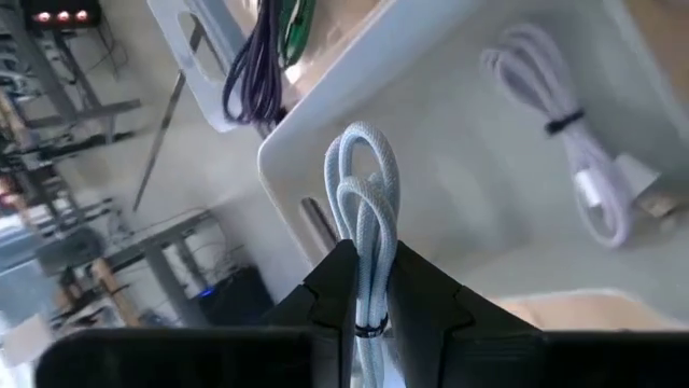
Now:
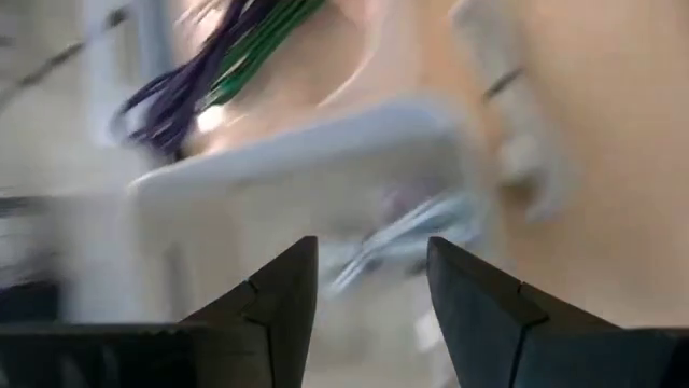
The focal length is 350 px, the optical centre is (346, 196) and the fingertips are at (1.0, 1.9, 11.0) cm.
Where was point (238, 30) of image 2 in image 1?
out of view
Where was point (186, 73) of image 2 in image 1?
[256, 41]
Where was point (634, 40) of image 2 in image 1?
out of view
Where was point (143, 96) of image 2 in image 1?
[233, 81]
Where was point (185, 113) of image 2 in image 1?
[271, 77]
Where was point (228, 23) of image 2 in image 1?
out of view
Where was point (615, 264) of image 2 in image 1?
out of view
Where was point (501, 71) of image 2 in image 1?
out of view
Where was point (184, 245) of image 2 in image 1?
[313, 194]
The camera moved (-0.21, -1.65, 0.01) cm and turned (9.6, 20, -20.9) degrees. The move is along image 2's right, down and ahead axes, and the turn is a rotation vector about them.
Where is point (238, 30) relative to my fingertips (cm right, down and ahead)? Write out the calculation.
Same point in image 1: out of view, so can't triangulate
Depth by eye ≈ 21.8 cm
Right of the camera ≈ -6.8 cm
Down from the camera ≈ -10.5 cm
Offset = (right, down, depth) − fingertips = (-6.8, -10.5, 21.8) − (1.0, 1.9, 11.0) = (-7.8, -12.4, 10.8) cm
Would closing now pinch that exact spot? no
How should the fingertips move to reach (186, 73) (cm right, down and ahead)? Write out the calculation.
Same point in image 1: (256, 41)
Lens distortion: small
Without the rotation = (256, 41) rotated by (-9.6, -20, 20.9) degrees = (181, 46)
Disparity in y = 46 − 73 = -27 px
Pixels from centre = 46 − 196 = -150 px
Depth = (focal length × move down − pixels from centre × move ahead) / disparity = (350 × (-1.65) − (-150) × 0.01) / (-27) = (-577.5 − (-1.5)) / (-27) = -576 / (-27) = 21.3 cm
Right of the camera = (x − centre x) × depth / focal length = (186 − 346) × 21.3 / 350 = -9.7 cm
Down from the camera = (y − centre y) × depth / focal length = (73 − 196) × 21.3 / 350 = -7.5 cm
Offset = (right, down, depth) − fingertips = (-9.7, -7.5, 21.3) − (1.0, 1.9, 11.0) = (-10.7, -9.4, 10.3) cm
Would closing now pinch that exact spot? no
